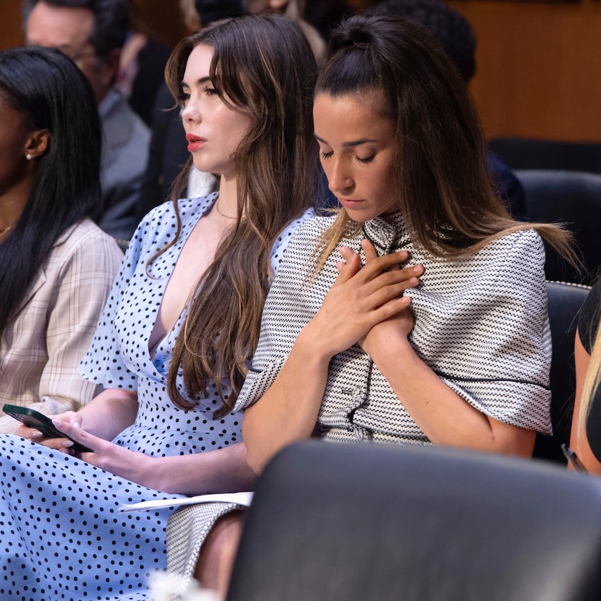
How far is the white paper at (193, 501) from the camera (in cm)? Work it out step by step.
Edges: (122, 506), (251, 500)
Actual span ≈ 17.2 cm
Span in the image = sqrt((251 - 122)^2 + (506 - 500)^2) = 129 px
Focal length ≈ 5010 px
Distance from the camera = focal length * actual span / span in the image = 5010 * 17.2 / 129 = 668.0 cm
